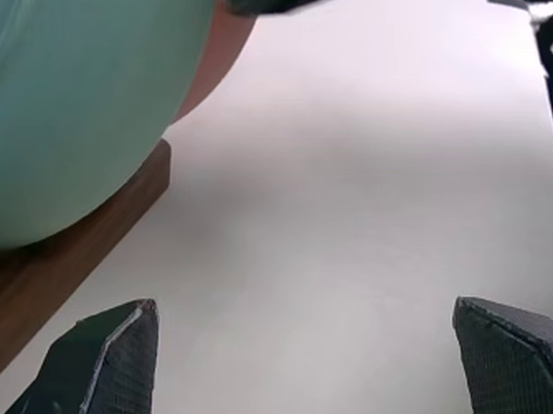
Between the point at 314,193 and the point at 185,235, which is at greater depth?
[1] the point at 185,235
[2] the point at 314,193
2
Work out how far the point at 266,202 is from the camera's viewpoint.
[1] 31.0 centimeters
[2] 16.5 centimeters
1
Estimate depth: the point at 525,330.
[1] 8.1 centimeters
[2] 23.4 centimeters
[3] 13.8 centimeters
1
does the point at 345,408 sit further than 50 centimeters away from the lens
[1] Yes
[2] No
2
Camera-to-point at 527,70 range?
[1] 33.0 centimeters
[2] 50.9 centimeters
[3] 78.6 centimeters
2
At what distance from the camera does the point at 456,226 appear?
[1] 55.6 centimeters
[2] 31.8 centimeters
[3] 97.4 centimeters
2
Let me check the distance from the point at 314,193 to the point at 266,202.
2.7 centimeters
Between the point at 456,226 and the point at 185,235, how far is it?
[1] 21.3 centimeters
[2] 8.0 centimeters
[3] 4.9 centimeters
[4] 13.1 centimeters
4
